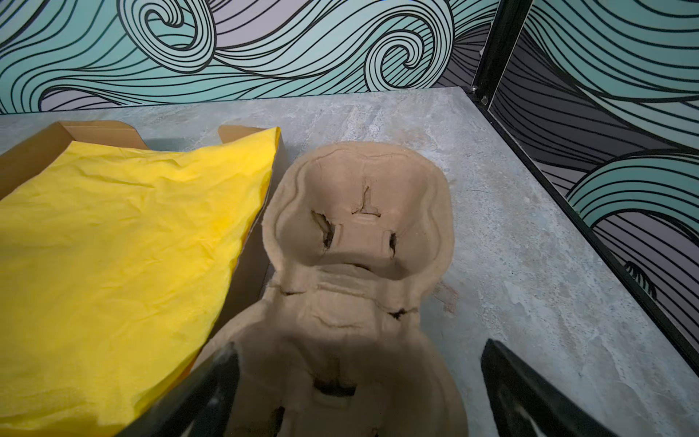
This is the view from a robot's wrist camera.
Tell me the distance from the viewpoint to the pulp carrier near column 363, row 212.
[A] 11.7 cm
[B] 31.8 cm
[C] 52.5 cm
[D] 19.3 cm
[D]
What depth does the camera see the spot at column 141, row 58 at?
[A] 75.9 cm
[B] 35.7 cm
[B]
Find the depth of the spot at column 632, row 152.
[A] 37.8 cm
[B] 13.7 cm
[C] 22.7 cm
[C]
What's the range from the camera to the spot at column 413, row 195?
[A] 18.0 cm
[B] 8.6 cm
[A]
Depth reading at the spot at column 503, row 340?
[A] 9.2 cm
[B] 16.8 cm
[B]
